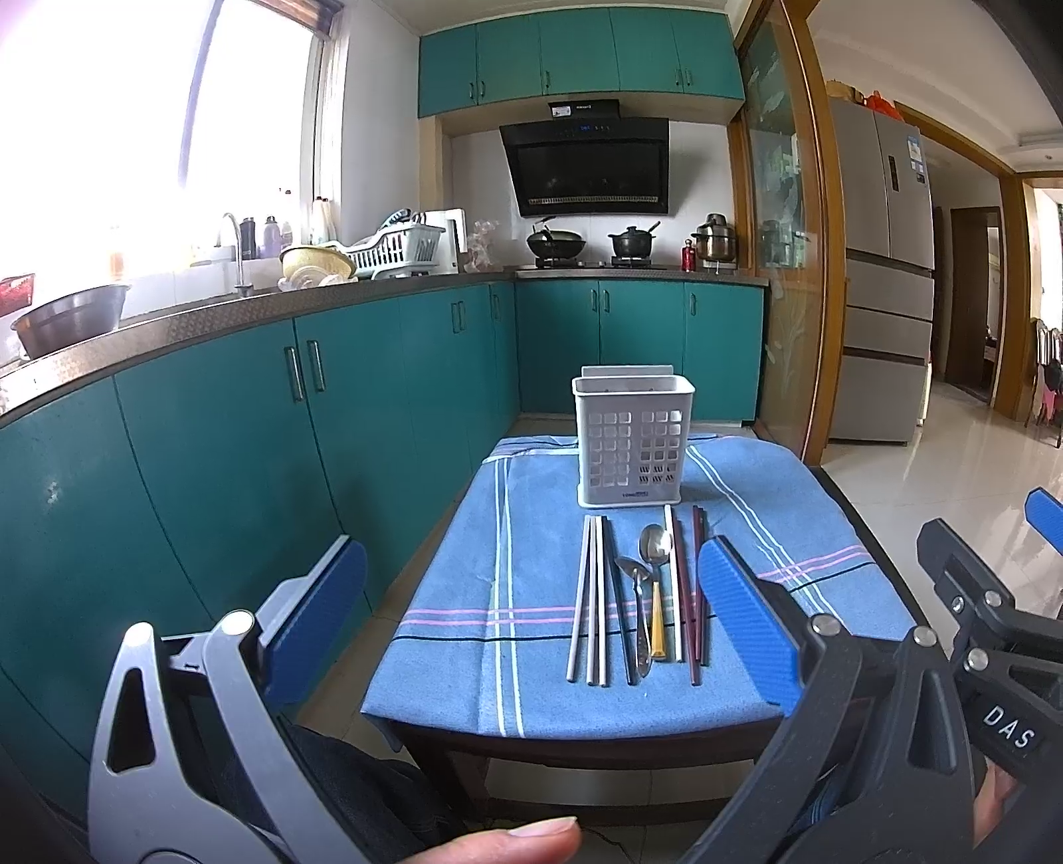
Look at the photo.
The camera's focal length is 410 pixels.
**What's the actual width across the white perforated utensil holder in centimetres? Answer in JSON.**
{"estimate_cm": 13.6}

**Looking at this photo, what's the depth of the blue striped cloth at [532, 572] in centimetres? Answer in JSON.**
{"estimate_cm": 40.8}

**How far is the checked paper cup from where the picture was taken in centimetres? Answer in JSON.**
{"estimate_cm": null}

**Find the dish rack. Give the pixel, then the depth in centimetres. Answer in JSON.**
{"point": [399, 250], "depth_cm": 113.8}

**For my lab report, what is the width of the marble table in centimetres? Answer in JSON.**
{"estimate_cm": null}

